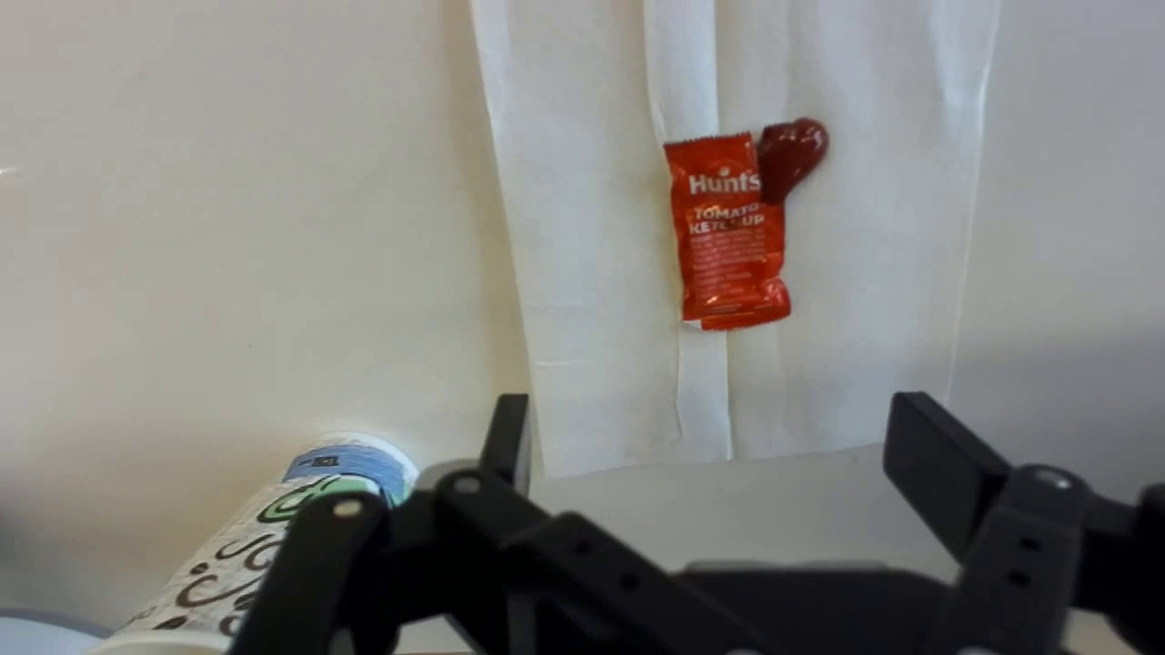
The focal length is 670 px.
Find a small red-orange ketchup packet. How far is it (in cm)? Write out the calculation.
Pixel: (730, 228)
Edges: (719, 136), (739, 326)
Size in the image = sqrt((739 - 719)^2 + (326 - 136)^2) = 191 px
True size ≈ 6.8 cm
Distance from the camera = focal length * true size / size in the image = 670 * 6.8 / 191 = 23.9 cm
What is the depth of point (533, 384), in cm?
26.3
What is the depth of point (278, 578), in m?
0.092
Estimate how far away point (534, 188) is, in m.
0.228
